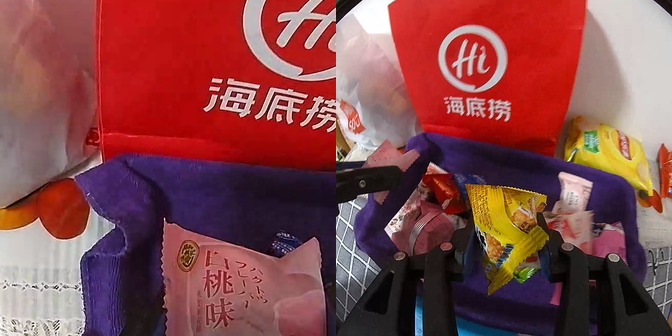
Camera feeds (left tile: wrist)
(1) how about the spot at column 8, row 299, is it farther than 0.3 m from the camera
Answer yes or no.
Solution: no
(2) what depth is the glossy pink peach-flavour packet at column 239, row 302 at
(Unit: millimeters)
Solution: 94 mm
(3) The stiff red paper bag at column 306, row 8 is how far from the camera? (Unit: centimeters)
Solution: 13.5 cm
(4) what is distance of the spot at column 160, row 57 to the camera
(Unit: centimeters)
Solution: 16.5 cm
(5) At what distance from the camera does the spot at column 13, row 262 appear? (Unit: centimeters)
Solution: 19.8 cm
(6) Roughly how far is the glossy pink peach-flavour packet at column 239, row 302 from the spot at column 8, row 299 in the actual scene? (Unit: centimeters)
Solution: 16.5 cm
